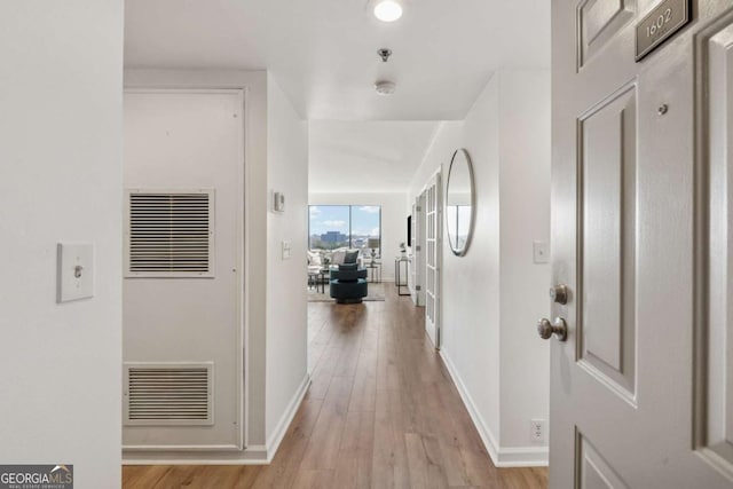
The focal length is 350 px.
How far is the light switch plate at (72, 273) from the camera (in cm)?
68.2
